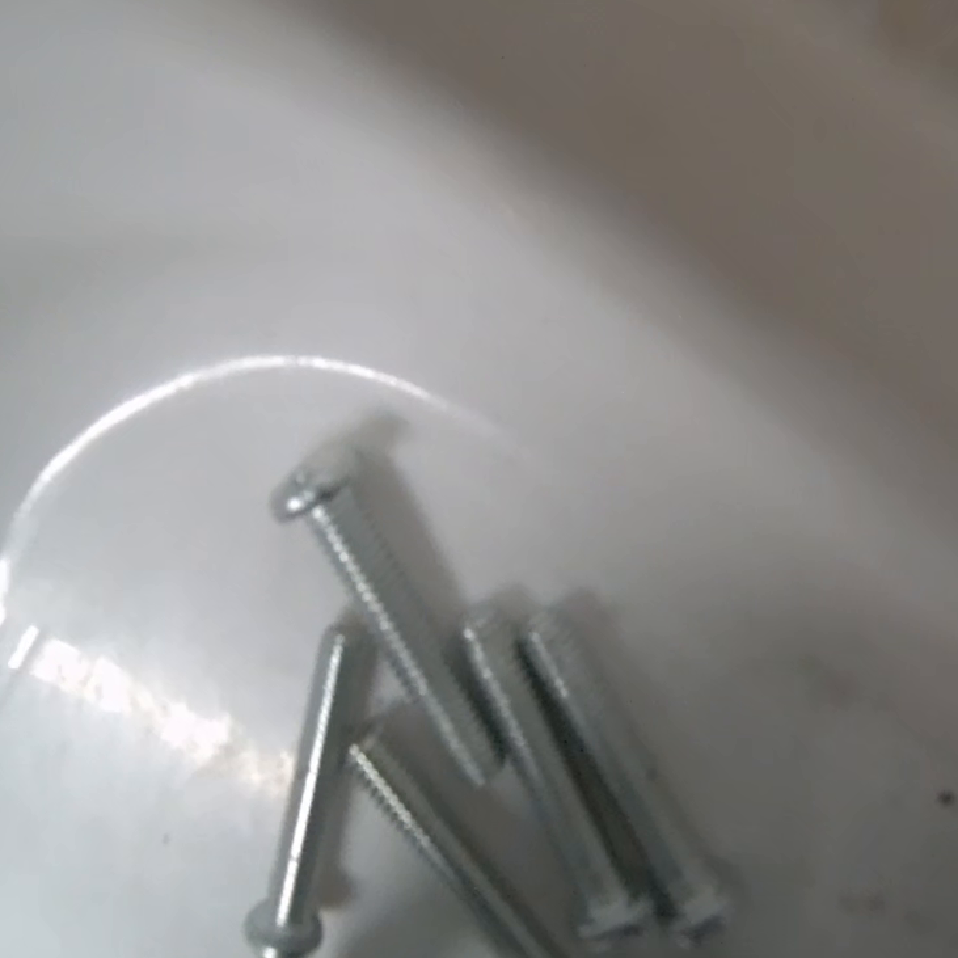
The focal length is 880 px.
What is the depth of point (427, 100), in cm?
7.6
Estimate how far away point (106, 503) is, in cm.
8.4
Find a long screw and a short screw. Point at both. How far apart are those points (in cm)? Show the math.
Long screw: pixel (611, 900), depth ~ 9.0 cm
Short screw: pixel (279, 928), depth ~ 9.3 cm
Offset across the image ~ 3.5 cm
Depth offset = 9.3 - 9.0 = 0.3 cm
Distance = sqrt(offset across the image**2 + depth offset**2) = sqrt(3.5**2 + 0.3**2) = 3.5 cm
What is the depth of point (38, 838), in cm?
9.3
